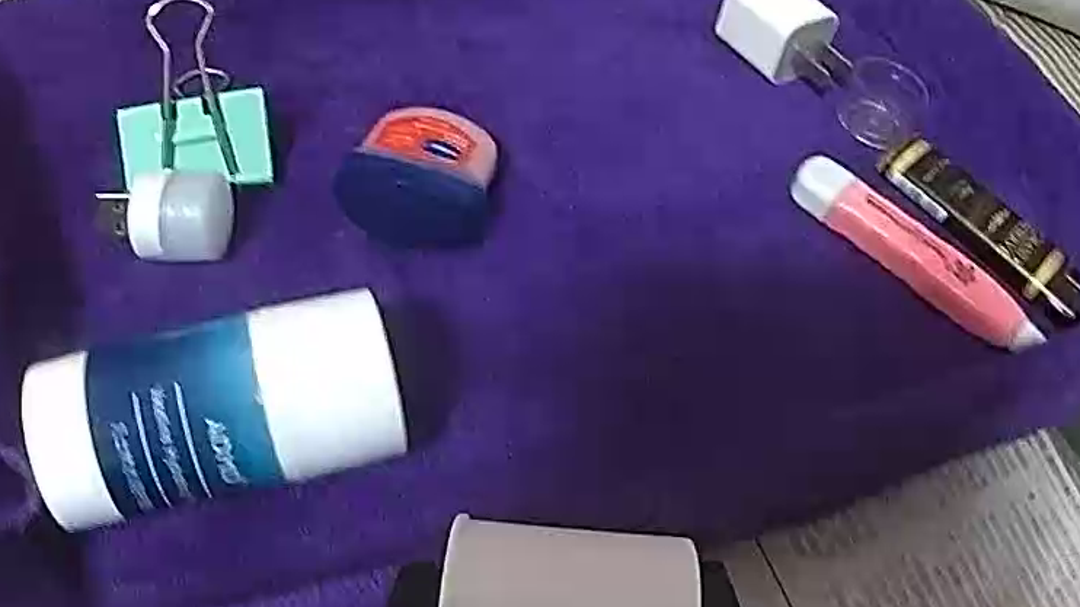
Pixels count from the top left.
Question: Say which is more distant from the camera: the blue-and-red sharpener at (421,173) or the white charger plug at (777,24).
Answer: white charger plug

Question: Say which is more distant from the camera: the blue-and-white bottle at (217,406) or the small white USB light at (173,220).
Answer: small white USB light

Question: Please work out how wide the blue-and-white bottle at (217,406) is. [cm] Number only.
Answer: 3.4

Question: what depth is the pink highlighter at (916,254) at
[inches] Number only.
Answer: 9.2

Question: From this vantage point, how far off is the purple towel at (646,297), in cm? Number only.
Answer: 22.7

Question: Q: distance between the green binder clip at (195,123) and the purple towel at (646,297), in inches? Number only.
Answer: 5.1

